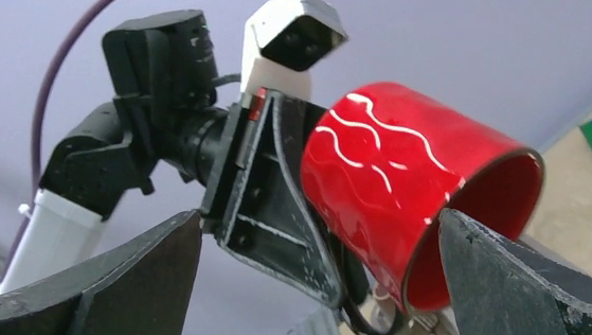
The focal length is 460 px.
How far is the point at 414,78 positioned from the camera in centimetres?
71.9

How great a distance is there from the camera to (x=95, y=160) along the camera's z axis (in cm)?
33.7

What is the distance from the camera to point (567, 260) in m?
0.563

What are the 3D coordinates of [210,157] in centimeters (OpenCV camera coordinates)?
(-5.6, -0.7, 30.8)

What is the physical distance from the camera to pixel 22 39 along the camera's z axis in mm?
628

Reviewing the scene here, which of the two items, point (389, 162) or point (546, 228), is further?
point (546, 228)

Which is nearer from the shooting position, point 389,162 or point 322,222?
point 389,162

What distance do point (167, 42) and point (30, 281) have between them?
24.3 cm

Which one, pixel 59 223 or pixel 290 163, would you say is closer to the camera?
pixel 290 163

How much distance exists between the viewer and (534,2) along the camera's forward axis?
703 millimetres

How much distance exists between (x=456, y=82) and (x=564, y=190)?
9.12 inches

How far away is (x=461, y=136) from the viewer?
0.179 metres

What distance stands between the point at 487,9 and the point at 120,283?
2.430 feet

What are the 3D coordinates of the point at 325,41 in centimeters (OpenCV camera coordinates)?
(1.9, -7.7, 28.1)

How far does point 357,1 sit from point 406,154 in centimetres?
54.3

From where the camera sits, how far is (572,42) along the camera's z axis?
28.90 inches

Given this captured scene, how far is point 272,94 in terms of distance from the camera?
267 millimetres

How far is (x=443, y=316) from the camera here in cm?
64.2

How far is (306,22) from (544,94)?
0.649 meters

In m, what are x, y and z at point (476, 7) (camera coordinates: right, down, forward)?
(0.279, -0.247, 0.693)

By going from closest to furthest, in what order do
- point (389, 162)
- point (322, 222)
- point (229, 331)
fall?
point (389, 162) < point (322, 222) < point (229, 331)

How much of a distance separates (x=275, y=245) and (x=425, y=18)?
0.544 m

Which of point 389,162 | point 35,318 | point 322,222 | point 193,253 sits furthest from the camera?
point 322,222
